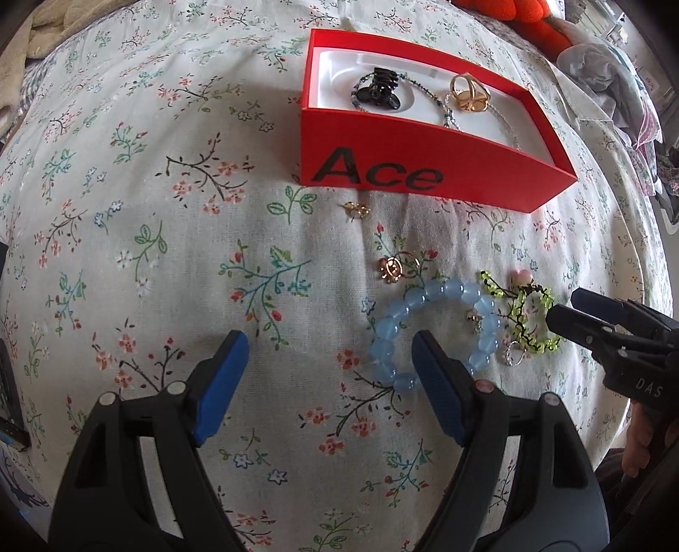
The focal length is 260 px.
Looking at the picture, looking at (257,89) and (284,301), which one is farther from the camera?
(257,89)

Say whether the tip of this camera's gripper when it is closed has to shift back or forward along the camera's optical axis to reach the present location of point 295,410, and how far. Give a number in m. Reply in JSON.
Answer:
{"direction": "back", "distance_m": 0.023}

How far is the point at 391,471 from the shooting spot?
10.2 centimetres

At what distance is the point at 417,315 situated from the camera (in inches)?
5.20

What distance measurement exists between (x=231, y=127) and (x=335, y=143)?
81 millimetres

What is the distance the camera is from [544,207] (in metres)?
0.167

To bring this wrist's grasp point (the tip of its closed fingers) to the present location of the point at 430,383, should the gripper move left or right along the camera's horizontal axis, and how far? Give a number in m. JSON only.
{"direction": "right", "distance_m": 0.040}

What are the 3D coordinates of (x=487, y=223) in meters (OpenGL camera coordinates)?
(0.103, 0.028, -0.145)

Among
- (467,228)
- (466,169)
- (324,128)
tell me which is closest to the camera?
(324,128)

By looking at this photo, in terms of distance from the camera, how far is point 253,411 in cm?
10.5

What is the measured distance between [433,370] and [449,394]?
0.052ft

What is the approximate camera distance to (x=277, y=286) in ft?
0.412

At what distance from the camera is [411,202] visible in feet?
0.482

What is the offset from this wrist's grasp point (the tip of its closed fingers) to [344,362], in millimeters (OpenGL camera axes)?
(8, -11, 10)

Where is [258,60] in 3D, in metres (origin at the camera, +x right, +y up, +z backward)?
(-0.058, 0.172, -0.161)

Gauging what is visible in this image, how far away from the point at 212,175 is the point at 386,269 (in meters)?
0.111

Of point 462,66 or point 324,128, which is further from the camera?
point 462,66

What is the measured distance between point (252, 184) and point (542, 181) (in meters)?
0.178

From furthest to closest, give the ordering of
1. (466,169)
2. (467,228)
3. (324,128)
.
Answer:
(467,228)
(466,169)
(324,128)

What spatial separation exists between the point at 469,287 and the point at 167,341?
0.534ft

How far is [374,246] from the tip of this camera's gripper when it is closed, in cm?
5.4

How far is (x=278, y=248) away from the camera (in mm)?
130

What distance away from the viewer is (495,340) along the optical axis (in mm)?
123

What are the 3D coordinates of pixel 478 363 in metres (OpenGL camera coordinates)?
(0.082, -0.052, -0.119)

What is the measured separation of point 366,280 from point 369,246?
0.063 ft

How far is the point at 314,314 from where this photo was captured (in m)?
0.125

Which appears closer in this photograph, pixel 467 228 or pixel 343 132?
pixel 343 132
